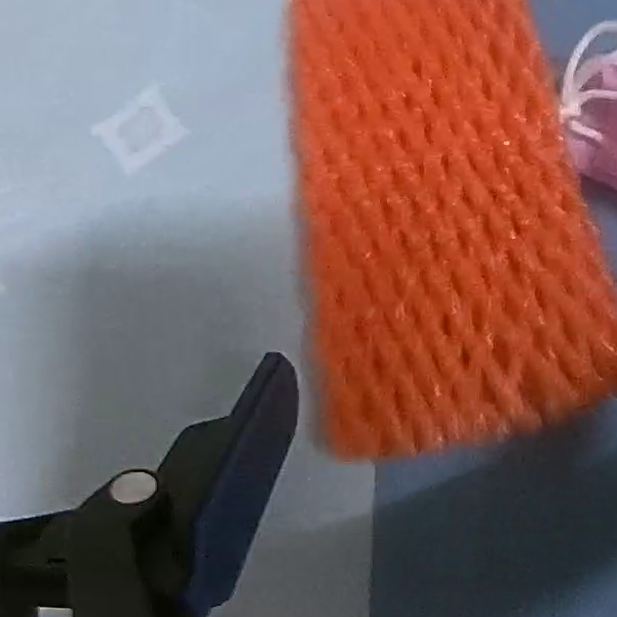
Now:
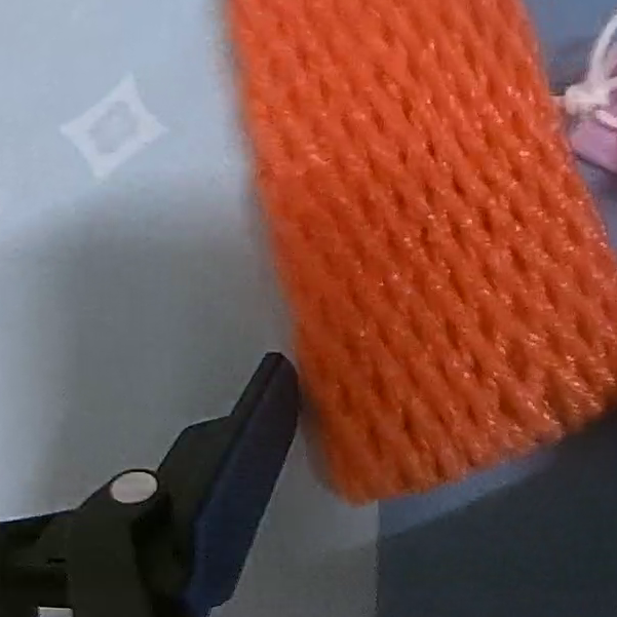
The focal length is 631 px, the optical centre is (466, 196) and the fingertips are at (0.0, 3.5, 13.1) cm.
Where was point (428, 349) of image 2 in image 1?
[425, 338]
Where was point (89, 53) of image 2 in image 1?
[116, 62]
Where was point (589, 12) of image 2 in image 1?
[565, 36]
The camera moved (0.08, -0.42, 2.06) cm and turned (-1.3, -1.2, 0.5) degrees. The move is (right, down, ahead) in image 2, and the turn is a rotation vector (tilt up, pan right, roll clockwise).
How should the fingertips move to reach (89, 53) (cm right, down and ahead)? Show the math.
In image 1: (116, 62)
Lens distortion: too large to triangulate
Estimated depth ≈ 15.2 cm
Right of the camera ≈ -10.6 cm
Down from the camera ≈ -4.0 cm
From the fingertips = (right, down, depth) - fingertips = (-10.6, -4.0, 15.2) - (0.0, 3.5, 13.1) = (-10.6, -7.5, 2.1) cm
Would the fingertips close on that exact spot? no
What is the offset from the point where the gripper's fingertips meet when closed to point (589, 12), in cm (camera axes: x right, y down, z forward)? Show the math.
In image 1: (565, 36)
Lens distortion: too large to triangulate
Estimated depth ≈ 15.8 cm
Right of the camera ≈ 3.2 cm
Down from the camera ≈ -4.8 cm
From the fingertips = (right, down, depth) - fingertips = (3.2, -4.8, 15.8) - (0.0, 3.5, 13.1) = (3.2, -8.3, 2.7) cm
Would the fingertips close on that exact spot? no
